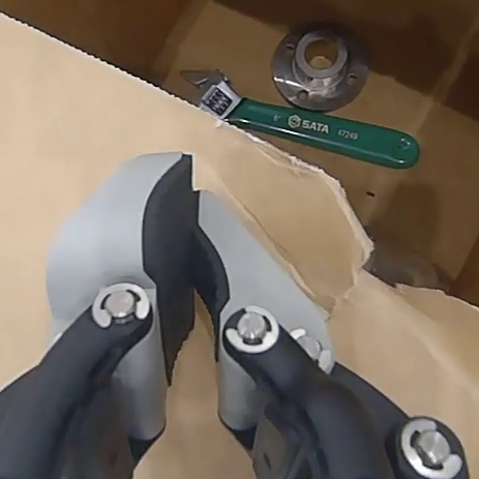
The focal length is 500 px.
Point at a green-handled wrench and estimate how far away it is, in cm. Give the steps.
Location: (321, 126)
Opposite edges: (199, 90), (418, 160)
Span in pixels = sqrt((418 - 199)**2 + (160 - 90)**2) = 230 px
Physical span ~ 13.4 cm
Distance = focal length * physical span / span in pixels = 500 * 13.4 / 230 = 29.1 cm
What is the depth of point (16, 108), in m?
0.158
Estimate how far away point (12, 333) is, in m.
0.143
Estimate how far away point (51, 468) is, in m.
0.068
